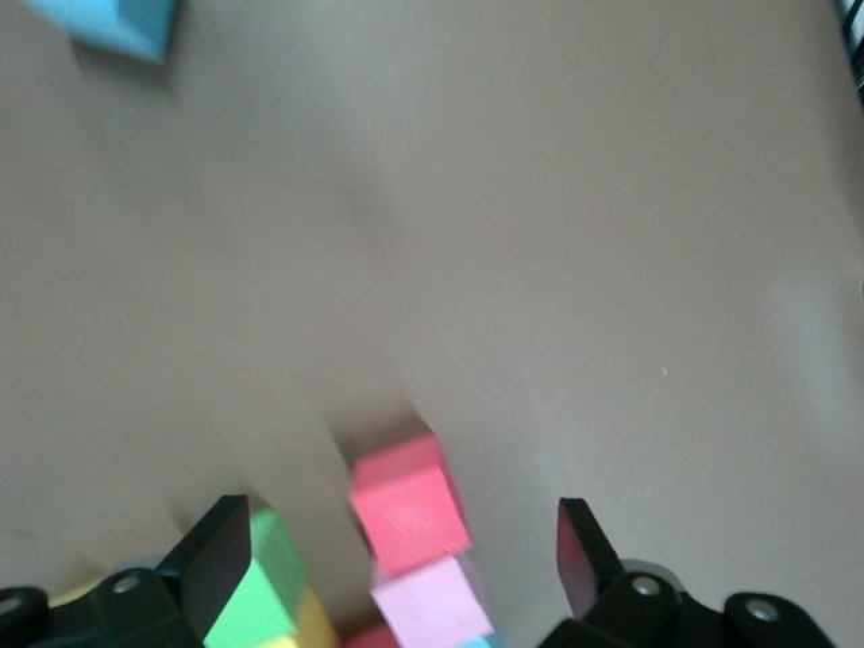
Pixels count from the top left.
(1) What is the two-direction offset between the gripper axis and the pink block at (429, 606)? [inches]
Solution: 0.2 inches right and 5.1 inches down
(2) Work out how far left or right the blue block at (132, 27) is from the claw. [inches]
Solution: 6.5 inches left
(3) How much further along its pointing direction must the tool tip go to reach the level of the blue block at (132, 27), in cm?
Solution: approximately 15.7 centimetres
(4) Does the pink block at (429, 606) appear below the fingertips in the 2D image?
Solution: yes
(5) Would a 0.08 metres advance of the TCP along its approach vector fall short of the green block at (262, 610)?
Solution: yes
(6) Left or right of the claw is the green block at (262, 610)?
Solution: left
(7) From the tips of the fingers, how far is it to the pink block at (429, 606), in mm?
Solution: approximately 207 millimetres
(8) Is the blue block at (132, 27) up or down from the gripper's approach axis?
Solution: up
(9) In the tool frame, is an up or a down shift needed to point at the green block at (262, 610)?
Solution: down
